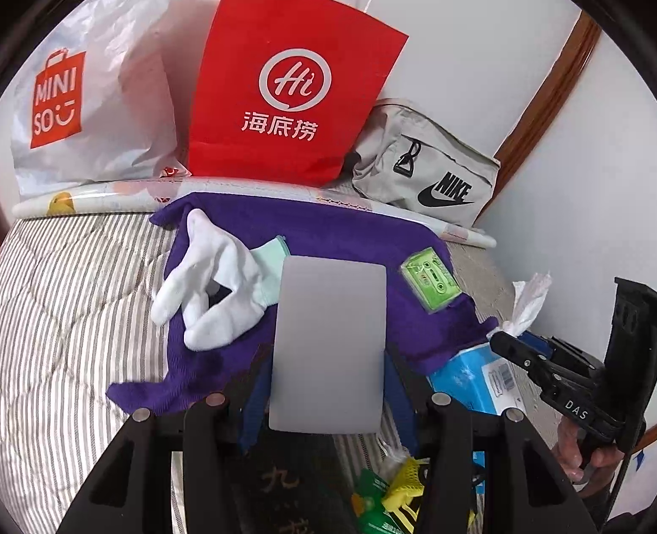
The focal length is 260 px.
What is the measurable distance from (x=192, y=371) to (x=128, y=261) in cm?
14.8

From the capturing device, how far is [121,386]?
0.12 metres

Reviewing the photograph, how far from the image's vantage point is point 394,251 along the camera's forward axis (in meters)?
0.35

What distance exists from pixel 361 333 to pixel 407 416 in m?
0.04

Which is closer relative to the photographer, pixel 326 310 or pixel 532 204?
pixel 326 310

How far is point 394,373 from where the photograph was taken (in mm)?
93

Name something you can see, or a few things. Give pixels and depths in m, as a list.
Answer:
- towel (332, 235): 0.318 m
- card (329, 343): 0.106 m

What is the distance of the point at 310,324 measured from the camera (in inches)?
4.25

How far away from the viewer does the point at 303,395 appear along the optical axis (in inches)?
3.87

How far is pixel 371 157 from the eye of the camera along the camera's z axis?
383 millimetres

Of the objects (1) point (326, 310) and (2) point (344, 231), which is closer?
(1) point (326, 310)

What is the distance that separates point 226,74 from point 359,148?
0.23m

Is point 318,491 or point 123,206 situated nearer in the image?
point 318,491

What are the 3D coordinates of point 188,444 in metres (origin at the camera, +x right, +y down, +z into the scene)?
(-0.037, 0.045, 0.049)

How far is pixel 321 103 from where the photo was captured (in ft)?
0.92

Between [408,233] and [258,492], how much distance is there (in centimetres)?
35.1

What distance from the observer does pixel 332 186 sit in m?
0.42

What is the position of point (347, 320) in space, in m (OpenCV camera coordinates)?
(0.008, 0.023, 0.110)
